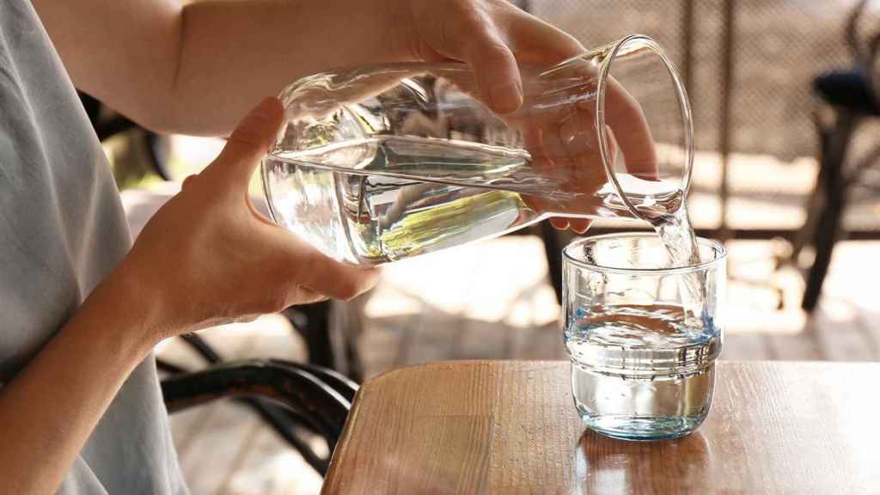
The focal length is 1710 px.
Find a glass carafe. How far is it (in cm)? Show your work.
Location: (477, 155)
Edge pixels: (262, 176), (688, 127)
Span in the image = √((688 − 262)² + (176 − 127)²) = 429 px
Physical span ≈ 23.5 cm
Distance = focal length × physical span / span in the image = 1710 × 23.5 / 429 = 93.7 cm
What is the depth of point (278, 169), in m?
0.993
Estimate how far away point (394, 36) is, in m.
1.062
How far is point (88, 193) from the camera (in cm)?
98.4
